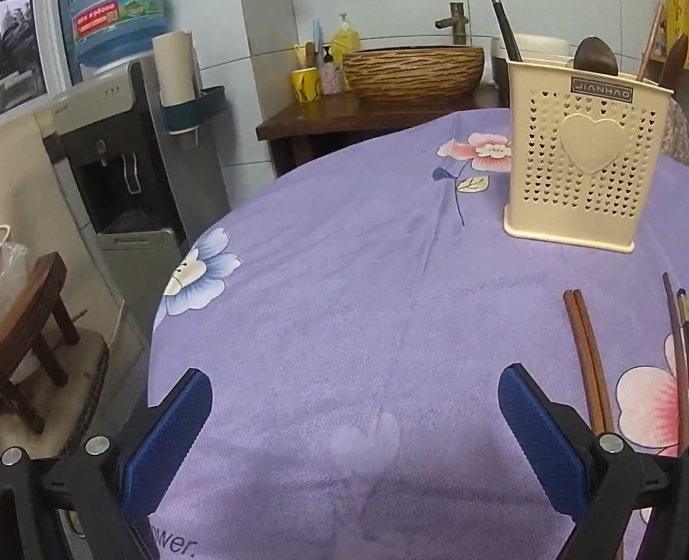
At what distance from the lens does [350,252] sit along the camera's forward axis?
30.7 cm

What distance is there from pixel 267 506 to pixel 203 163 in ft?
2.977

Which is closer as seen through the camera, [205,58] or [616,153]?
[616,153]

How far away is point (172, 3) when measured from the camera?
2.186 ft

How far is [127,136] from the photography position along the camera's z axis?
64.4 cm

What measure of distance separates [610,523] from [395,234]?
0.293 metres

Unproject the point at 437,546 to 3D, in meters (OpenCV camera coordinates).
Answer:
(0.040, 0.118, 0.122)

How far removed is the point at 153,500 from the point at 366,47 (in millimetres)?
1276

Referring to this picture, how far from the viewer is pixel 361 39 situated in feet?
3.319

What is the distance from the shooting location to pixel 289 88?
99.9 cm

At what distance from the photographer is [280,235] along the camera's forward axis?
0.342 metres

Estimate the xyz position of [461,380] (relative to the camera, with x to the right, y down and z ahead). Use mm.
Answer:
(66, 58, 192)

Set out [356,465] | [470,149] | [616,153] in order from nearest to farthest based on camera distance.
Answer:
1. [356,465]
2. [616,153]
3. [470,149]

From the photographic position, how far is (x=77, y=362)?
1.278 ft

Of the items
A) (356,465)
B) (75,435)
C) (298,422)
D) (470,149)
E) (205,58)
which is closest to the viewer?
(356,465)

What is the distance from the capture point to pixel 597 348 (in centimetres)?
18.2

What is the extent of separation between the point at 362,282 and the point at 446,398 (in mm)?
116

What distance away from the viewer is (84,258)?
32.05 inches

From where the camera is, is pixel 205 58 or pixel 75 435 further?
pixel 205 58

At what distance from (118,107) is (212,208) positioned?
0.409 m

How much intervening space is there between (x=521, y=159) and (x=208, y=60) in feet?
2.841

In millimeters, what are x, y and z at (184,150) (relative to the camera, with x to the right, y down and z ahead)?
(-376, -298, 741)

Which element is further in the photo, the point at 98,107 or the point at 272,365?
the point at 98,107
